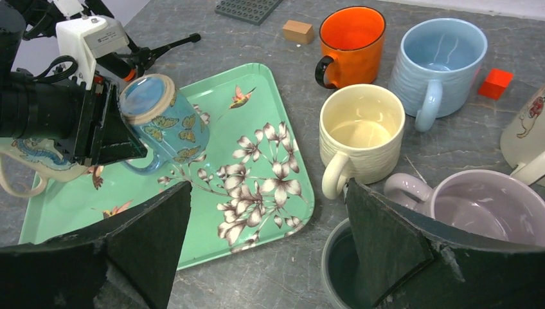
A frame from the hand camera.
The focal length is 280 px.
**Question:** In the camera image, which side of the glossy handle at pixel (426, 115), left or right, is the one nearer the gripper?
**Answer:** left

**Question:** In a mirror-image copy of this picture, where would the cream mug at pixel (521, 140) be relative to the glossy handle at pixel (426, 115): right or left?
**Answer:** left

**Question:** Would the cream mug at pixel (521, 140) be cut away before the middle if you cropped the photo bit by bit from its left side?
**Answer:** no

